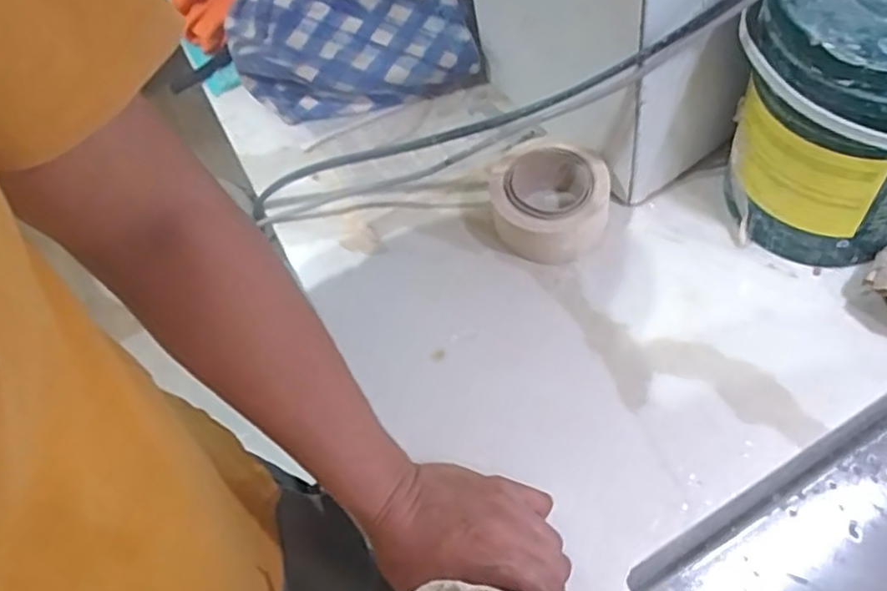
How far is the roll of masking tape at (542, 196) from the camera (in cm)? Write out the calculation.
Edges: (549, 142), (549, 265)
Actual size: about 11.1 cm
Size in pixels = 265 - 142 = 123 px
Focal length: about 660 px
Distance from the camera = focal length * actual size / size in pixels = 660 * 11.1 / 123 = 59.6 cm
